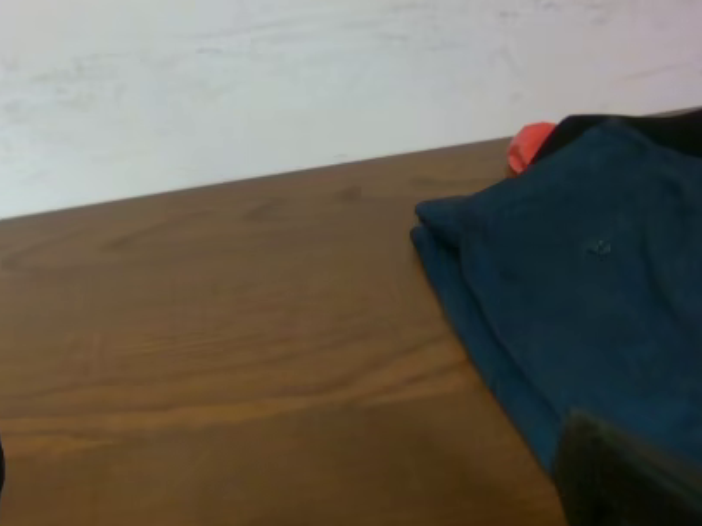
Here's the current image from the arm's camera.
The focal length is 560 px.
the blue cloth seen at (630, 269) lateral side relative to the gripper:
right
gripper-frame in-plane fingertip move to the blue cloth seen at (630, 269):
24.1 cm right and 9.7 cm down
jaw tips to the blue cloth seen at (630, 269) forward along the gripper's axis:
27.0 cm
